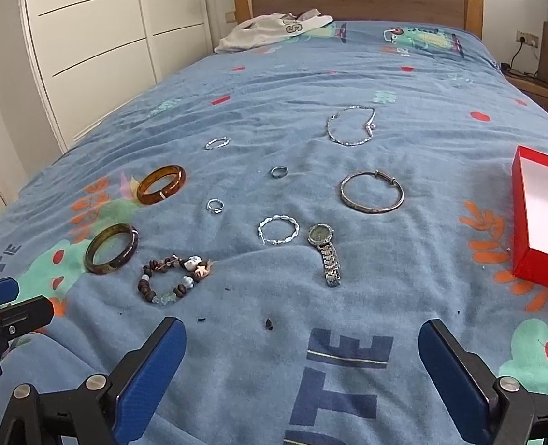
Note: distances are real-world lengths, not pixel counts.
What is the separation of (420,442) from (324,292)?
0.446 ft

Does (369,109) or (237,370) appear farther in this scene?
(369,109)

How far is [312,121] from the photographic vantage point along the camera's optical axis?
45.7cm

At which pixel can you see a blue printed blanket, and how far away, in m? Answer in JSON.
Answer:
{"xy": [393, 82], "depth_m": 0.628}

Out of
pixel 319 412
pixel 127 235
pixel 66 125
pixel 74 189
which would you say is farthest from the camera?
pixel 66 125

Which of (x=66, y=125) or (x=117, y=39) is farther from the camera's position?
(x=117, y=39)

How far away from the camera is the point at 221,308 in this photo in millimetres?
230

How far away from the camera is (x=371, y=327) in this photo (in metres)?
0.20

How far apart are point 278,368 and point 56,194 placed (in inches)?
21.66

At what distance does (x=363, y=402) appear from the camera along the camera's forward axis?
0.16 metres

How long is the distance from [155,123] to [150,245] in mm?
393

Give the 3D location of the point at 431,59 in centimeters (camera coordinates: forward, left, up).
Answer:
(89.1, -57.8, 63.5)

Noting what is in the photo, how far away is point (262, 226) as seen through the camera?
29.8 cm

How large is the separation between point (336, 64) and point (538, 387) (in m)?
0.91

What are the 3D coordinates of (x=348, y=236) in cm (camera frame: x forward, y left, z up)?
(26.6, -6.8, -1.3)

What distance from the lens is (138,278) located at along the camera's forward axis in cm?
27.6

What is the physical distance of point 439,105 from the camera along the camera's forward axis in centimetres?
50.0

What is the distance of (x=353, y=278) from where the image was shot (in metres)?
0.23
